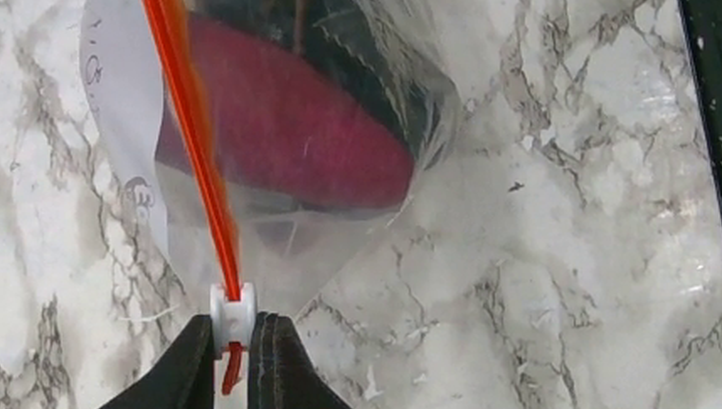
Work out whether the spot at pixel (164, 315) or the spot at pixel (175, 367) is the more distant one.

The spot at pixel (164, 315), I'd say.

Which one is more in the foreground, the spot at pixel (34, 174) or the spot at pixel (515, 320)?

It's the spot at pixel (515, 320).

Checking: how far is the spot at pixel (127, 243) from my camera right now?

The camera is 17.2 inches from the spot at pixel (127, 243).

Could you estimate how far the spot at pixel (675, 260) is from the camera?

Somewhere near 14.6 inches.

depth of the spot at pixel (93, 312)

Depth: 16.9 inches.

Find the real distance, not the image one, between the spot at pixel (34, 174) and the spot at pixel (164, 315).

Straight line: 5.7 inches.

